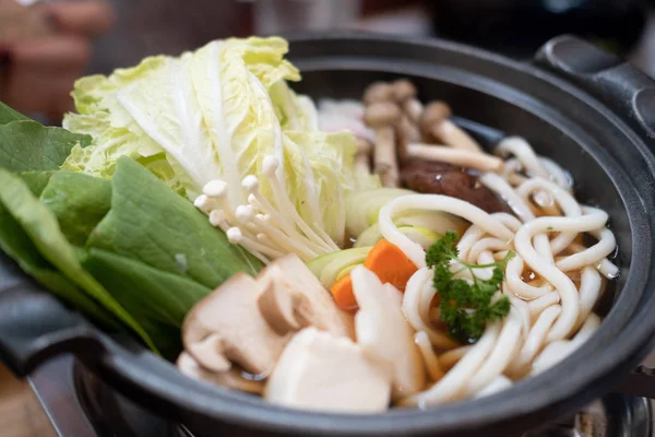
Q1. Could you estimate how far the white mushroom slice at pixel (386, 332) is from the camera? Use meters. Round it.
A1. about 0.32m

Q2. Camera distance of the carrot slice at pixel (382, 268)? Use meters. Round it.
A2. about 0.35m

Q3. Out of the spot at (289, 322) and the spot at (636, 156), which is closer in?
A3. the spot at (289, 322)

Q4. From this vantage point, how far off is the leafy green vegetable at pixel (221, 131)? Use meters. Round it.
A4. about 0.36m

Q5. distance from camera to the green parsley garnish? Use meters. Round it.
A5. about 0.33m

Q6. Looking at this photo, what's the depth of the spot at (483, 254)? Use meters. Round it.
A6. about 0.38m

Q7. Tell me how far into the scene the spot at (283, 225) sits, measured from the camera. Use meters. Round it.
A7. about 0.36m

